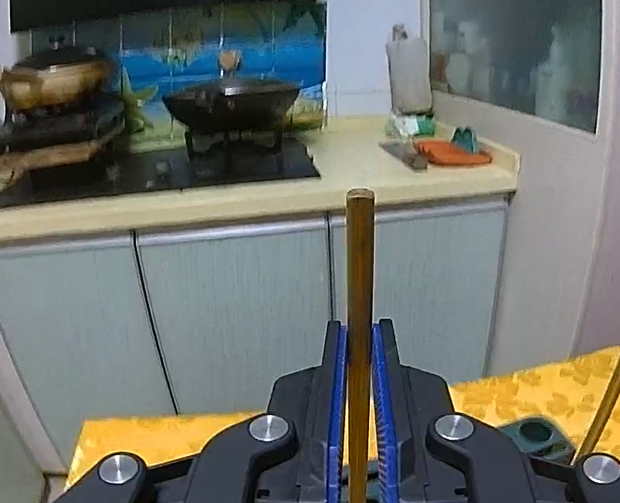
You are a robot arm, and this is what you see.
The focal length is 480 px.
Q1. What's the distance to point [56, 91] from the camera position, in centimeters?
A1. About 87 centimeters.

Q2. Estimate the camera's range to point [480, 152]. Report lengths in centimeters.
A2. About 98 centimeters.

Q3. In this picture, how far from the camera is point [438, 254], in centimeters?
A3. About 95 centimeters.

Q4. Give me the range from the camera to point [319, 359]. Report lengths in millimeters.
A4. About 1009 millimeters.

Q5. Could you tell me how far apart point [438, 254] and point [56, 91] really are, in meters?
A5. About 0.88 meters.

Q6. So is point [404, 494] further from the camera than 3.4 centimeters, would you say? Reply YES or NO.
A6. YES.

